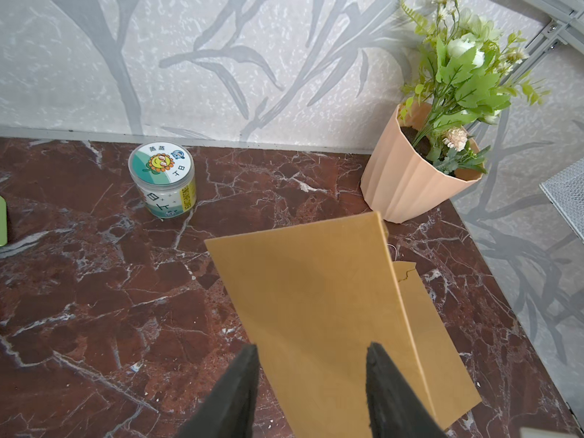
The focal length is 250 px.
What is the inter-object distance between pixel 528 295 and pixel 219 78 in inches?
32.77

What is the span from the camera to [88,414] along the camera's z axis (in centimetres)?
29.7

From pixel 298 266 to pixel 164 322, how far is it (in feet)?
0.972

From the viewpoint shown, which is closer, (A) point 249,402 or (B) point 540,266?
(A) point 249,402

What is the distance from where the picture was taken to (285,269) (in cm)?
15.7

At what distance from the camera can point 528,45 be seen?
1.661 feet

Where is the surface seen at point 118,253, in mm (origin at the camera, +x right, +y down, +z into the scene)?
(-256, 48, 387)

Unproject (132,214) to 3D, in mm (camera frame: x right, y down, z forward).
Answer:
(-257, -7, 420)

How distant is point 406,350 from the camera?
11.1 centimetres

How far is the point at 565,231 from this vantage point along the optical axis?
1.614ft

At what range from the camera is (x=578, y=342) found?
0.477m

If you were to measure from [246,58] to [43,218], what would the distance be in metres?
0.389

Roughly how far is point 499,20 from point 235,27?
1.685 ft

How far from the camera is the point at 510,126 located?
579mm

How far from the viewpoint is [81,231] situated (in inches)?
15.29

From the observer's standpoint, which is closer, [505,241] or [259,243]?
[259,243]

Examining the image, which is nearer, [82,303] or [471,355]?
[82,303]
